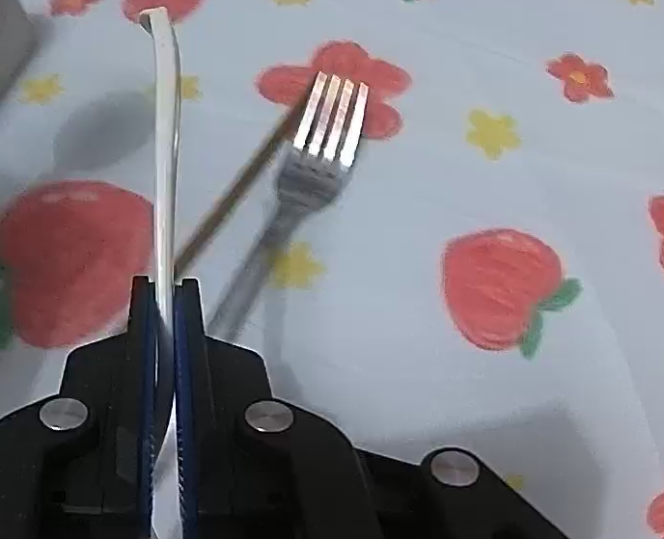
Who's farther from the camera here, point 591,451 or point 258,222?

point 258,222

Identify the one closer to the camera: point 142,373 or point 644,152.

point 142,373

How far does point 356,417 lie from the point of view of this shot?

7.5 inches

Can you tell how far point 564,260 is from the camera?

8.5 inches

What's the camera depth reading for point 603,337?

7.9 inches

